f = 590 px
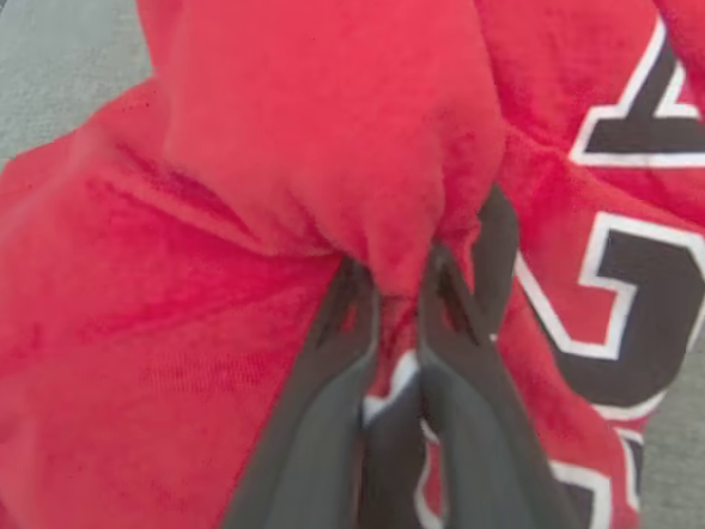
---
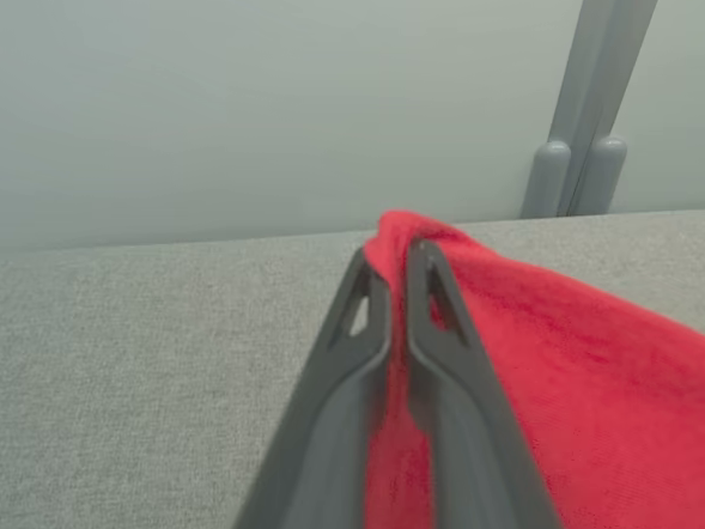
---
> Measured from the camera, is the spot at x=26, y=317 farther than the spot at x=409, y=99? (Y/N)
N
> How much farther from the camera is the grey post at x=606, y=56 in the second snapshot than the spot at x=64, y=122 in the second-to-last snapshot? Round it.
36 cm
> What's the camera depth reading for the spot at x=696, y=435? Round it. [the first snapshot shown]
roughly 12 cm
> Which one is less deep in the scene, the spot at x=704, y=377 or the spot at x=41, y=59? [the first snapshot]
the spot at x=704, y=377
